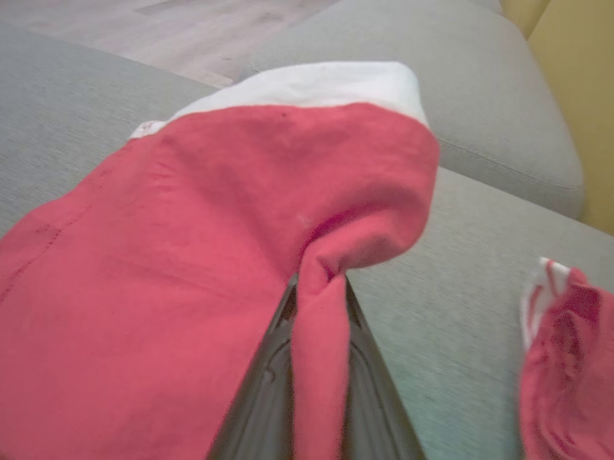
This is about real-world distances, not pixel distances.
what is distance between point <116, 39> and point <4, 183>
~130.1 cm
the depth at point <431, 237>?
I'd estimate 22.5 cm.
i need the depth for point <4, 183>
About 17.9 cm from the camera.
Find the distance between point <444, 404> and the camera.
Maybe 14.2 cm.
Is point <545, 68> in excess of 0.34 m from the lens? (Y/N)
Y.
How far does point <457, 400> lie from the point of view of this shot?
Point <457, 400> sits about 14.5 cm away.
